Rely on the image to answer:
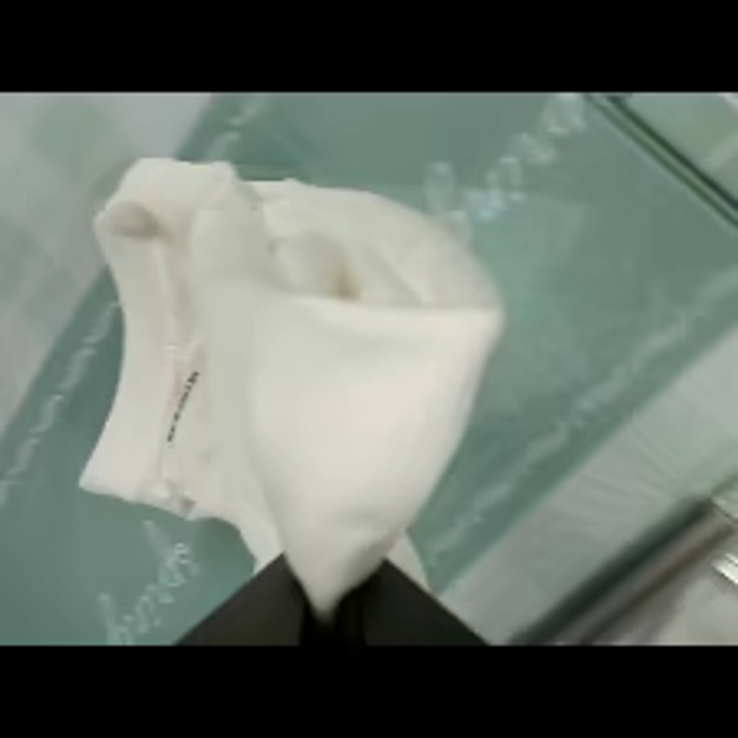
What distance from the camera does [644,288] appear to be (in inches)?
13.65

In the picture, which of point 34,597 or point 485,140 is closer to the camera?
point 485,140

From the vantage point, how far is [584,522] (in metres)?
0.38

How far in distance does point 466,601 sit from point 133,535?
20.9 centimetres

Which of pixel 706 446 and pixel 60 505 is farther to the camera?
pixel 60 505

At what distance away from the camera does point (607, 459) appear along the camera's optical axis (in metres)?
0.37

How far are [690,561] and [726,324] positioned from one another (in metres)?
0.11

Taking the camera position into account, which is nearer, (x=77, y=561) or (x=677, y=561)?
(x=677, y=561)

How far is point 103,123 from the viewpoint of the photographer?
417 mm

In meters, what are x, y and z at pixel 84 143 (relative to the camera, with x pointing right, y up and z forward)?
(-0.132, 0.149, 0.423)

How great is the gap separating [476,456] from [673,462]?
9.3 centimetres

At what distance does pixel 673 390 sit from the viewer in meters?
0.35

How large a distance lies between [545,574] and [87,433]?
0.922ft

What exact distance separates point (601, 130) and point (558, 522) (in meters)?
0.19

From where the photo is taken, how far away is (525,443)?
381 millimetres

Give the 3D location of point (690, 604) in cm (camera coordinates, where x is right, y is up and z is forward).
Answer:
(17.6, -9.2, 36.0)

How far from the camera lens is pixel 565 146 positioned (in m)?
0.35

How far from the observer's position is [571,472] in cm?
37.7

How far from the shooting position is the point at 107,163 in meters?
0.42

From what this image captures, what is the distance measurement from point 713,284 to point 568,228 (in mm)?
68

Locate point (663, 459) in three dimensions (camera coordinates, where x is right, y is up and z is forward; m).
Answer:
(0.164, -0.024, 0.362)
